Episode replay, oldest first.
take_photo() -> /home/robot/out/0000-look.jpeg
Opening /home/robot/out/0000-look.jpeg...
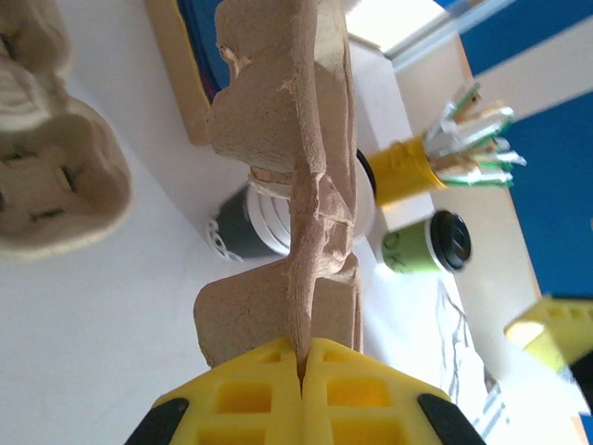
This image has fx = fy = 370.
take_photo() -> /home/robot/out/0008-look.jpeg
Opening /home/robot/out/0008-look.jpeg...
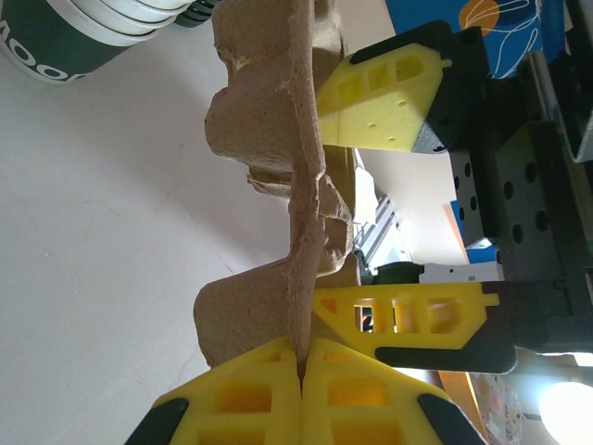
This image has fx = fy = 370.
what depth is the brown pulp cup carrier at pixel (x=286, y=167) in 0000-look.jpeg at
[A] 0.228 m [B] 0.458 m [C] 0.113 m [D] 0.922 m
C
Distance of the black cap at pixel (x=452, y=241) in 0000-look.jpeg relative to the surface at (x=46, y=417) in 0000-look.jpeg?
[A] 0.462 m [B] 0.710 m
A
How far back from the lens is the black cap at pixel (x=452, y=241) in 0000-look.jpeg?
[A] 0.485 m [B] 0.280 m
A
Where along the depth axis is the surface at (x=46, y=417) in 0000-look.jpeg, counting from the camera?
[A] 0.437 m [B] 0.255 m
B
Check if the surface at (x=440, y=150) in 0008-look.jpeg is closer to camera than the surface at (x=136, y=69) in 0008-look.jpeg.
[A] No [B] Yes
B
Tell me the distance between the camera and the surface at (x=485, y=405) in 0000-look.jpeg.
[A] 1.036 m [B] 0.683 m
B
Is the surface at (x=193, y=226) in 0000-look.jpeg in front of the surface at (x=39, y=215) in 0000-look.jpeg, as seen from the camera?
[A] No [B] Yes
A
